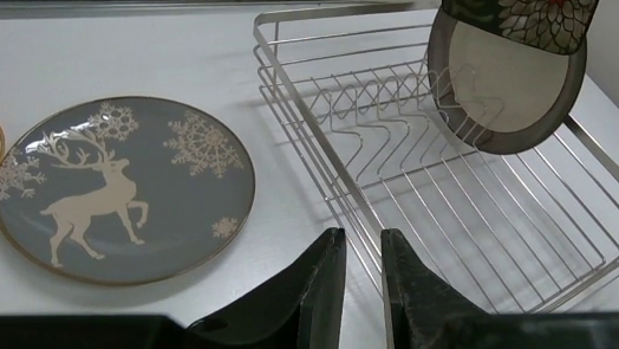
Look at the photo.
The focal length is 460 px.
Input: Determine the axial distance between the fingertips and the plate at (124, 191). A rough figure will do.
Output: About 0.18 m along the axis.
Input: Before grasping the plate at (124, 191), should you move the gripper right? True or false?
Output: False.
